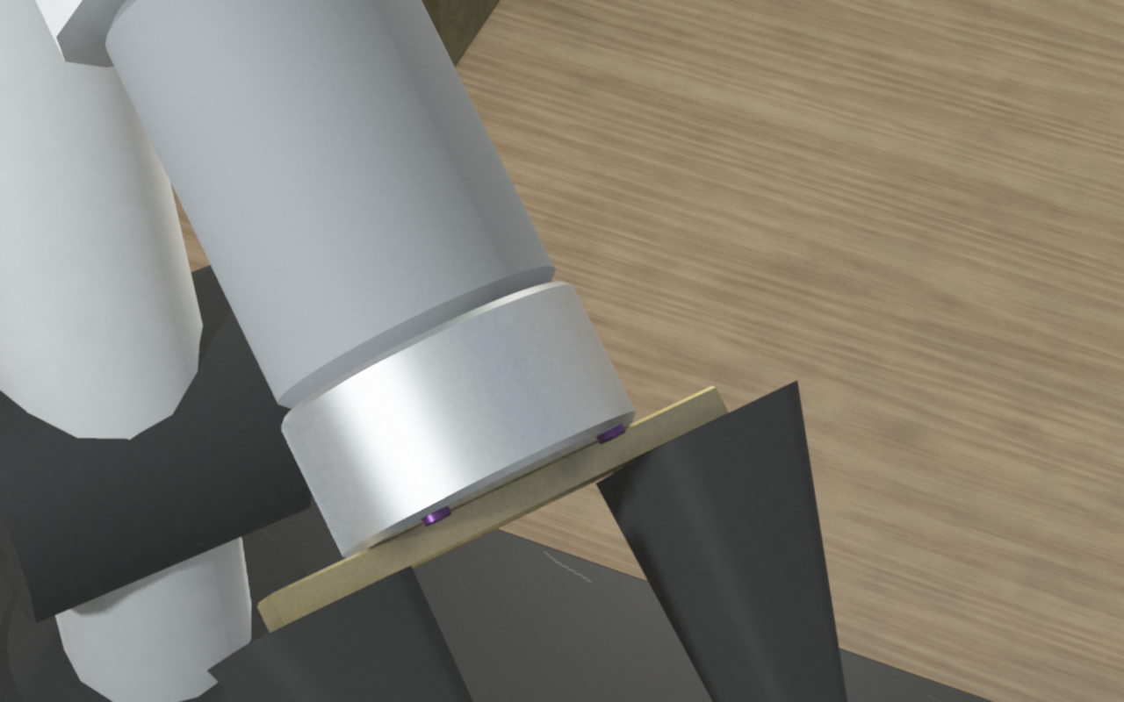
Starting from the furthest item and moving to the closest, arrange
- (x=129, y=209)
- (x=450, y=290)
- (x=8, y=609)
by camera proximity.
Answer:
1. (x=8, y=609)
2. (x=129, y=209)
3. (x=450, y=290)

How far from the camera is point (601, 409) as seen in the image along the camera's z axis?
0.375m

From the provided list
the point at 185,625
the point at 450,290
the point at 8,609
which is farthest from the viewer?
the point at 8,609

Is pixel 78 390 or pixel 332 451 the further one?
pixel 78 390

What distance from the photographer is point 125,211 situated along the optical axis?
667mm

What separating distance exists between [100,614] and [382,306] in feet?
1.420

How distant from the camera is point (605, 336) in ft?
6.771

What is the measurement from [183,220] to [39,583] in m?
1.464

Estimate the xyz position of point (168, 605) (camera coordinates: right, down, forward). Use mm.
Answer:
(-131, 85, 770)

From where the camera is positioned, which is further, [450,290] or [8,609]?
[8,609]

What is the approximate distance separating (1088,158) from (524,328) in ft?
6.339

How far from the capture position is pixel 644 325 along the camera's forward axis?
2.073 meters

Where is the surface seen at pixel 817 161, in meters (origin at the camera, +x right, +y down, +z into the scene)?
(0.246, -0.182, 2.215)

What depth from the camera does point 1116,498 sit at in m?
1.954

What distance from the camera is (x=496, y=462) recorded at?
36.4cm

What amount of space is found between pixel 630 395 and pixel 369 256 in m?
1.654

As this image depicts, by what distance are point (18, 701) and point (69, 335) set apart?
0.622ft

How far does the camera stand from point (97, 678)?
807 millimetres

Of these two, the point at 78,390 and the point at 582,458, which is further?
the point at 78,390

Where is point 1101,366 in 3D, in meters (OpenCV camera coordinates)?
(0.480, 0.014, 2.051)

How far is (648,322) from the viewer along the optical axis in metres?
2.076

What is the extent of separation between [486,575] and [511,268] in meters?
0.527

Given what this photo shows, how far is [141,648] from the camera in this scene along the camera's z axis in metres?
0.783
